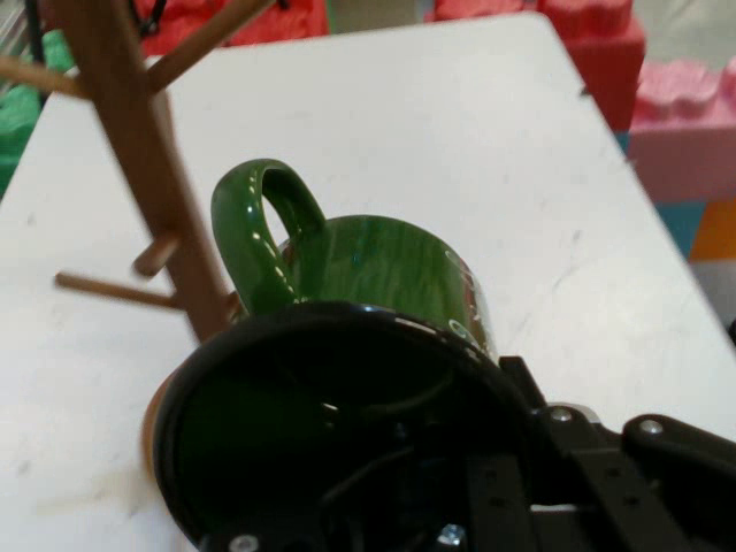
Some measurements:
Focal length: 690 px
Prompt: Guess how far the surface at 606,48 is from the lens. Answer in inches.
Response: 38.3 inches.

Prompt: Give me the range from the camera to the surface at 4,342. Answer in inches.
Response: 22.1 inches.

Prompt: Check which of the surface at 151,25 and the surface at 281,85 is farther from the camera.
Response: The surface at 151,25.

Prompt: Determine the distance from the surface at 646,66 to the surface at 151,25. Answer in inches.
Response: 31.0 inches.

